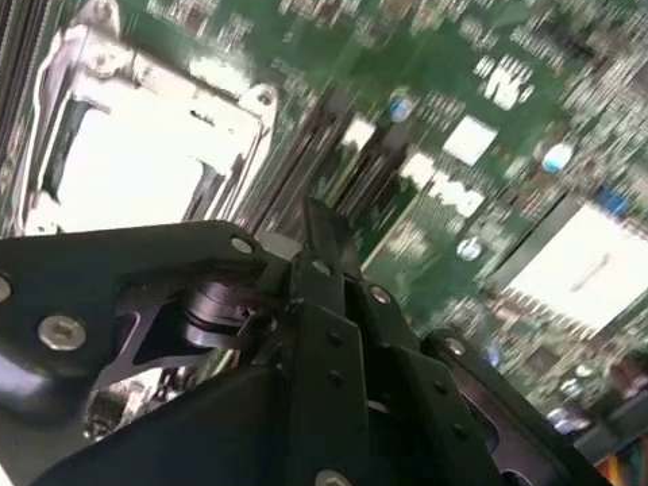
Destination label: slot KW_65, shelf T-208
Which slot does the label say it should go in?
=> It should go in slot KW_65.
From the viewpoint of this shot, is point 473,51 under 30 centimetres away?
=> yes
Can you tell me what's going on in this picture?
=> A black mechanical gripper reaches over a green circuit board with a shiny metal-framed socket, dark slots and many small components.
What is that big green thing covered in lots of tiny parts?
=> A circuit board
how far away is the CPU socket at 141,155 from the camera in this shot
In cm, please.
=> 17.8
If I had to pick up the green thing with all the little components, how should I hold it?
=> Gently, by its edges
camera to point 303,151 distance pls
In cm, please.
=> 18.4
